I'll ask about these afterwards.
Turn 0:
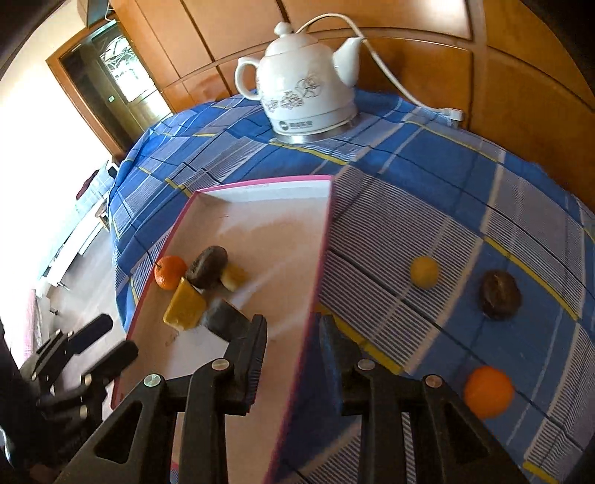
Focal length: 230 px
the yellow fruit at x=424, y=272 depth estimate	0.157 metres
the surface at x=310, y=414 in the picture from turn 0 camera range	0.142 metres
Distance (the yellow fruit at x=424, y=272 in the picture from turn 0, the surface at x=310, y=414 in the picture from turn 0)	0.138 metres
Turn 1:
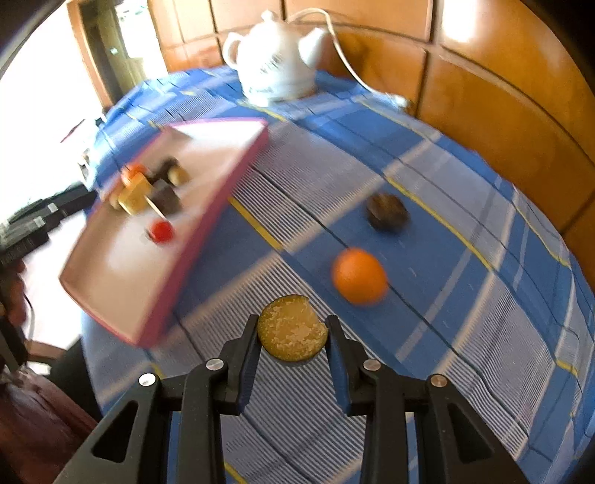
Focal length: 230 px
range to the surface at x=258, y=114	0.338 metres
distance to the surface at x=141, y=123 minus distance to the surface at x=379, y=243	0.227 metres
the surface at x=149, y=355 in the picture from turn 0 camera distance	0.205 metres
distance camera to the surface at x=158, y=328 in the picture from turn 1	0.161 metres
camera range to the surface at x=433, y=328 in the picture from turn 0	0.151 metres
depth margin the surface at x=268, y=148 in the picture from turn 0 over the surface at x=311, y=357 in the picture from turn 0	0.177 metres
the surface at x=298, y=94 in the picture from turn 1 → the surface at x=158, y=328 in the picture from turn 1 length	0.432 metres
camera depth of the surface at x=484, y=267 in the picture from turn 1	0.185 metres
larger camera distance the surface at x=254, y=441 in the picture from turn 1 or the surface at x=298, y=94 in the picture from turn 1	the surface at x=298, y=94 in the picture from turn 1
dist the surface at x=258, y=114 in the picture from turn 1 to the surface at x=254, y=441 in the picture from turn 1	0.442 metres
